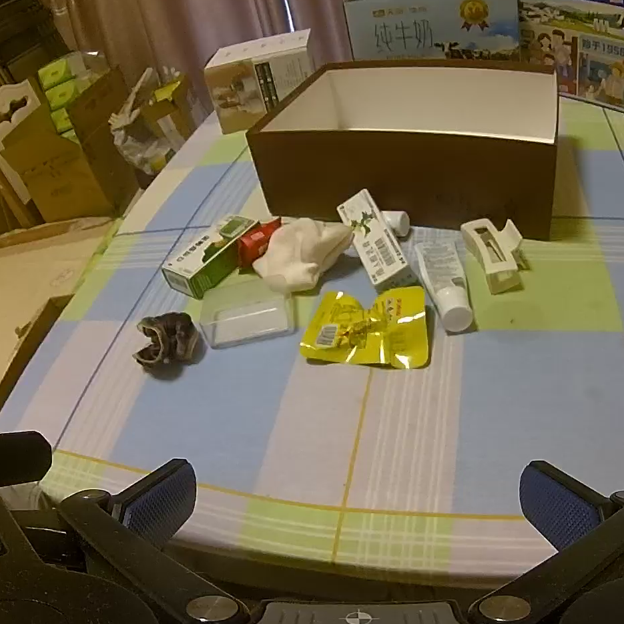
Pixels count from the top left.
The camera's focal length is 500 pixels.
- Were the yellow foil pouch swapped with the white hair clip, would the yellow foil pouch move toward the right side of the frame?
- Yes
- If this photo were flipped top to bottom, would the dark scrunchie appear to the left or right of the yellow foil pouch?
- Left
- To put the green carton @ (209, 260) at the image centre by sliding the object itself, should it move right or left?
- Right
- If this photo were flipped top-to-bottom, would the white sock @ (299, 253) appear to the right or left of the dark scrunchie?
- Right
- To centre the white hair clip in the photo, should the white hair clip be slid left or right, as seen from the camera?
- Left
